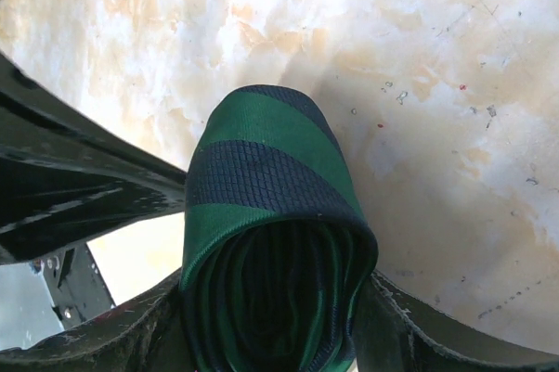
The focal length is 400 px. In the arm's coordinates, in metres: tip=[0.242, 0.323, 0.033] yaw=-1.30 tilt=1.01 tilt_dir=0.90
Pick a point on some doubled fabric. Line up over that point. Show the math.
Doubled fabric: at (279, 257)
Going straight down, the gripper lands at: (314, 255)
Offset right in the image ≈ 0.019 m, after correcting for the viewing angle (in raw pixels, the point is left of the landing spot)
Offset up in the image ≈ 0.009 m
Image right, in the arm's axes = (cos(yaw), sin(yaw)) = (cos(-1.30), sin(-1.30)) = (0.267, -0.964)
Image up, in the arm's axes = (-sin(yaw), cos(yaw)) = (0.964, 0.267)
Move = offset right × image right + offset up × image up = 0.019 × (0.267, -0.964) + 0.009 × (0.964, 0.267) = (0.014, -0.016) m
New position = tip + move = (0.242, 0.323) + (0.014, -0.016) = (0.256, 0.307) m
Length of the move = √(0.014² + (-0.016)²) = 0.021 m
Lined up before the move (within 0.02 m)? 0.021 ≥ 0.02, so no
